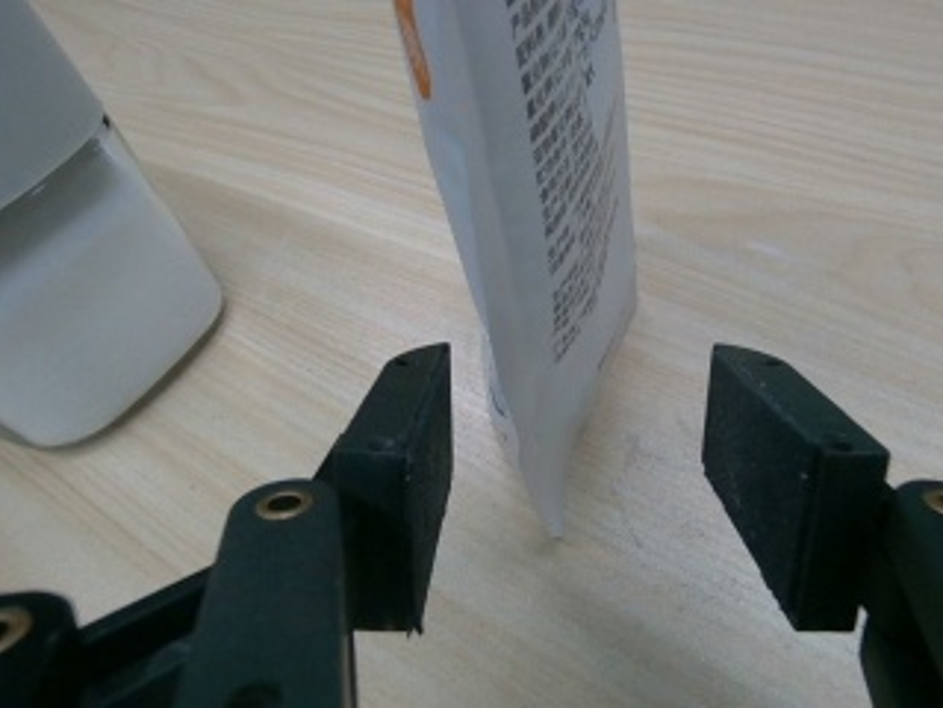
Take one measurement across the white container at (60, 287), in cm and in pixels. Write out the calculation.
Actual span: about 9.7 cm
Opposite edges: (61, 54), (61, 443)
Span in the image = 443 - 54 = 389 px
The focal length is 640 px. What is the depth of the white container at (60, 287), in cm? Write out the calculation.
Depth = focal length * actual span / span in the image = 640 * 9.7 / 389 = 16.0 cm
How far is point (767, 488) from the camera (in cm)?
8.2
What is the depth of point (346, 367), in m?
0.18
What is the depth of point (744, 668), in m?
0.13
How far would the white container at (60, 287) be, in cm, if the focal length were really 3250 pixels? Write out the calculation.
Depth = focal length * actual span / span in the image = 3250 * 9.7 / 389 = 81.0 cm
